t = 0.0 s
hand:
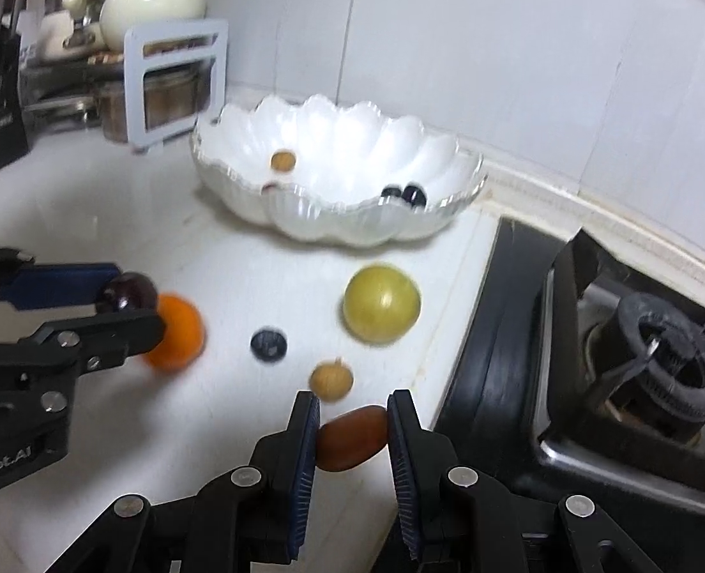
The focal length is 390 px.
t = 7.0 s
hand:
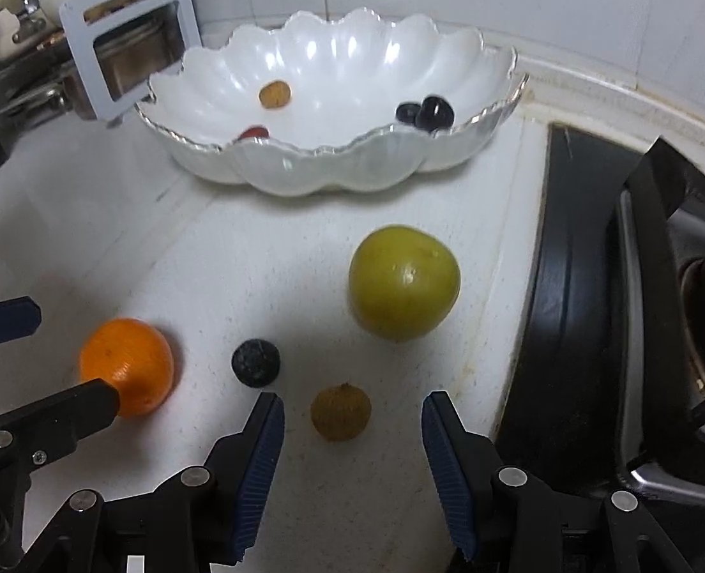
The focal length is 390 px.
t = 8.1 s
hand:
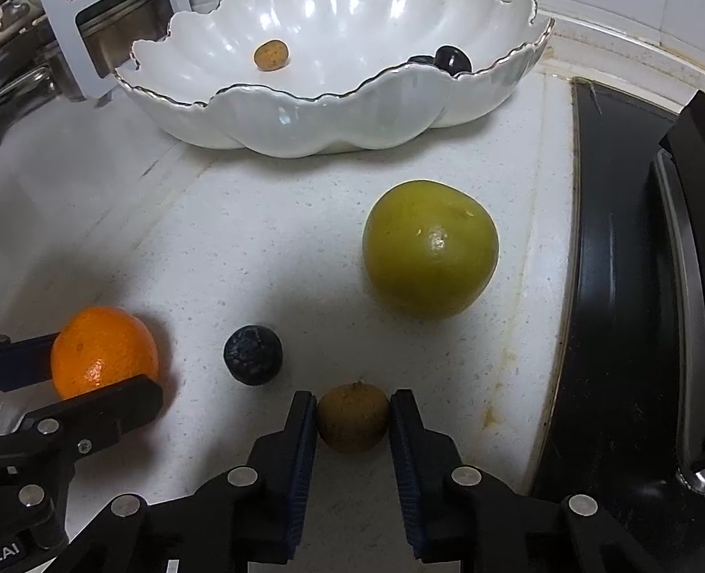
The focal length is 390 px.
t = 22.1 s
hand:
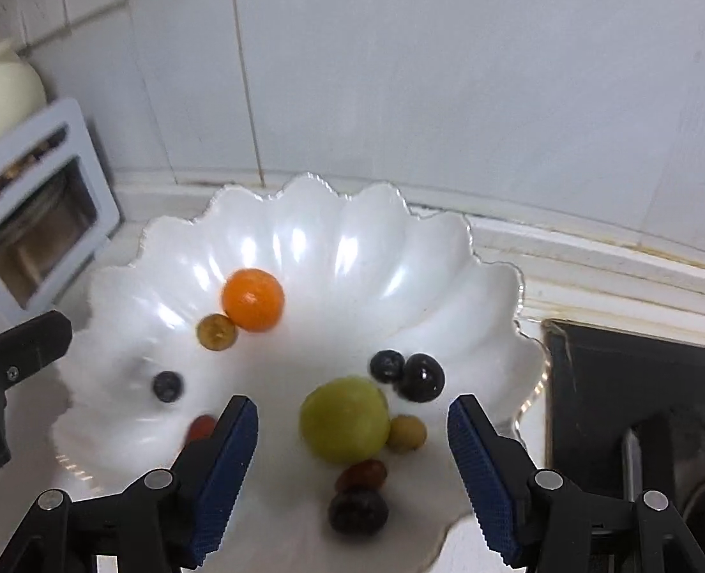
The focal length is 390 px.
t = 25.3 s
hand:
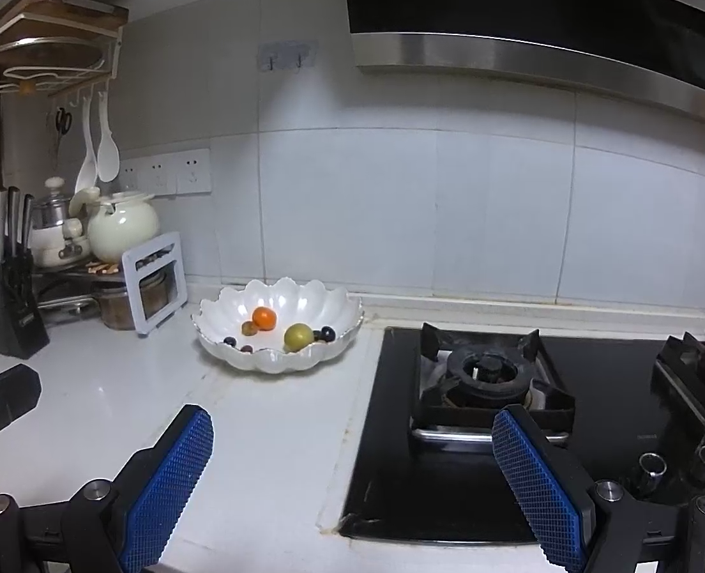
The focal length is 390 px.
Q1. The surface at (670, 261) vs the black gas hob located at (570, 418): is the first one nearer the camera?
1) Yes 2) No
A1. 2

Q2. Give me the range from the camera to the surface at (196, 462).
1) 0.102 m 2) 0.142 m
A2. 1

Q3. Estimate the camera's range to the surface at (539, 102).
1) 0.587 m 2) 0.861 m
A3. 1

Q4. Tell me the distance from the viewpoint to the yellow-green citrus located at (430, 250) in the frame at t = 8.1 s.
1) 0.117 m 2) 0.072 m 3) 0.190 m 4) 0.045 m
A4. 1

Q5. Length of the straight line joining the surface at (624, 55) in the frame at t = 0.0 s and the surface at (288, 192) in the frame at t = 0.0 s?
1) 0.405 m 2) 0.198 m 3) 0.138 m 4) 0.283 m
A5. 1

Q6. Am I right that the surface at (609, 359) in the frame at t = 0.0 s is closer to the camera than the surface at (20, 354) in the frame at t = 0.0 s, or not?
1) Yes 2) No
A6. 2

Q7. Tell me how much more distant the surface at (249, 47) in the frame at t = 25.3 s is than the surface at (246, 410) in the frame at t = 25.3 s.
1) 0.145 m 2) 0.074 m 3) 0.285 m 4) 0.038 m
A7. 1

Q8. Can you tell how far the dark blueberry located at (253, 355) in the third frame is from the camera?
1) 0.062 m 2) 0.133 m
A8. 2

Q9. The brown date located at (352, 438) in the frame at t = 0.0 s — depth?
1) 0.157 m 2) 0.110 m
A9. 2

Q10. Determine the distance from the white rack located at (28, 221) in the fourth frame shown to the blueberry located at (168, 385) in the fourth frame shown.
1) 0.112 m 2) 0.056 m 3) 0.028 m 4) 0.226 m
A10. 4

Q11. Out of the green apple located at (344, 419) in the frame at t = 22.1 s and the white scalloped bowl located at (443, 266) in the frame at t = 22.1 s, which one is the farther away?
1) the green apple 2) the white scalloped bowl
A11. 2

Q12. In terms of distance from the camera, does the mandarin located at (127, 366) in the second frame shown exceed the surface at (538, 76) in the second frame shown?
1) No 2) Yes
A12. 1

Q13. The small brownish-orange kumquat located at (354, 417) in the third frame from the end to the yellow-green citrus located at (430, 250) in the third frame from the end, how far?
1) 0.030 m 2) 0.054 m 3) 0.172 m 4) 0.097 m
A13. 2

